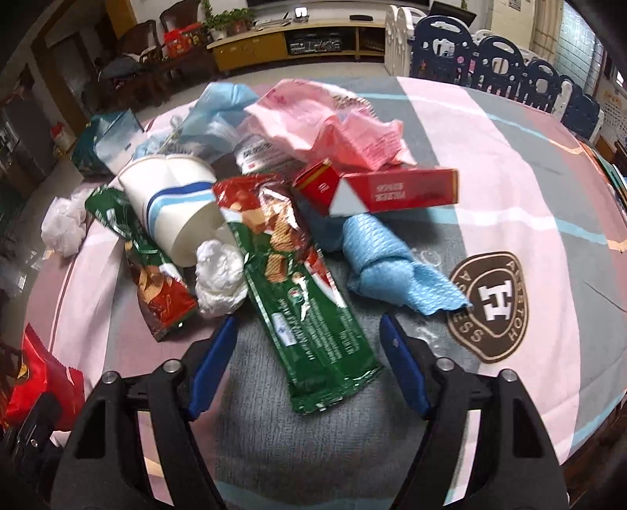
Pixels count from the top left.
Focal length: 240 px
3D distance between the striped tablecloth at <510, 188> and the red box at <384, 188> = 16.2 cm.
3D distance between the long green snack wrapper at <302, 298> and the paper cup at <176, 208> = 9.0 cm.
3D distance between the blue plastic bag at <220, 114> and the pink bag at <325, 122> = 9.1 cm.
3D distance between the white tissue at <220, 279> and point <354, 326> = 7.4 cm.
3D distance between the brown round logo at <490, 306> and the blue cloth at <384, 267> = 8.3 cm.
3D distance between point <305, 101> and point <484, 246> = 17.0 cm.
